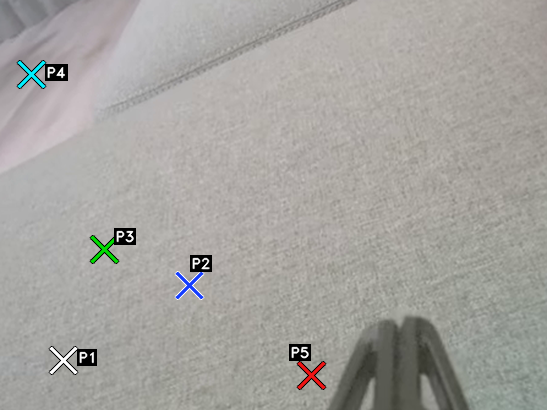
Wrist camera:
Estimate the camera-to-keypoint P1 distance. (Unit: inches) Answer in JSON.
{"estimate_in": 8.7}

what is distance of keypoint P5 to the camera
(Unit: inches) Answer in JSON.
{"estimate_in": 6.5}

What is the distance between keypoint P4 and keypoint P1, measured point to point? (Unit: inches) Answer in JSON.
{"estimate_in": 113.9}

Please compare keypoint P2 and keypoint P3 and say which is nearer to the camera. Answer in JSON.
{"estimate": "keypoint P2"}

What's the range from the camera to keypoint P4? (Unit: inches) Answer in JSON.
{"estimate_in": 113.9}

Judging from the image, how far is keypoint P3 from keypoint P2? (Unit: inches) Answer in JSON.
{"estimate_in": 2.5}

